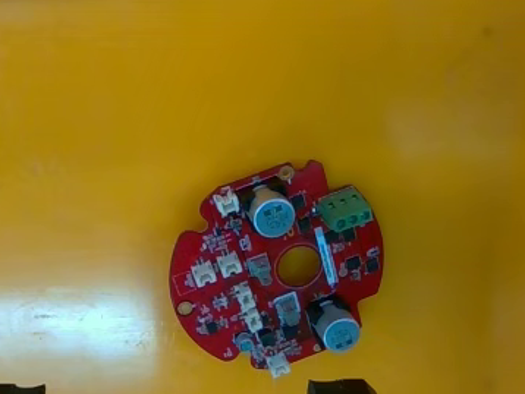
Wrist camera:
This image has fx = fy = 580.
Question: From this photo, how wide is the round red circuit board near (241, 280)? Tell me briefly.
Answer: Probably around 0.090 m.

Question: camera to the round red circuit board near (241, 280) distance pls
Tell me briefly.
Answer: 0.232 m.

